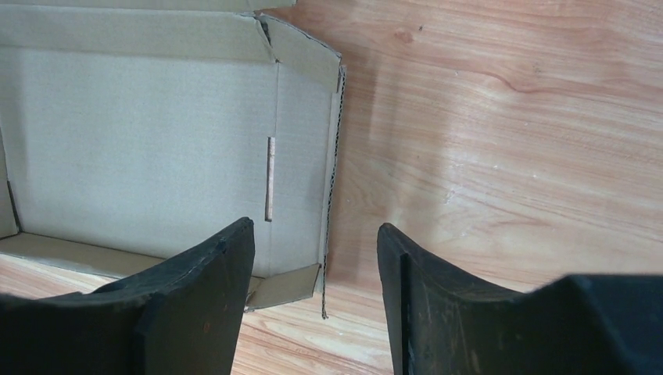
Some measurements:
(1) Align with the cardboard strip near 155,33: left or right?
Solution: left
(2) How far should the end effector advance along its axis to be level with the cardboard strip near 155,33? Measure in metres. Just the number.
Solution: 0.095
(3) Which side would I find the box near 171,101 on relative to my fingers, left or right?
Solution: left
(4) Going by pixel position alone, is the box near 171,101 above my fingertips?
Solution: Yes
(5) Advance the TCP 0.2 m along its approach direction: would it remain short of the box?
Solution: No
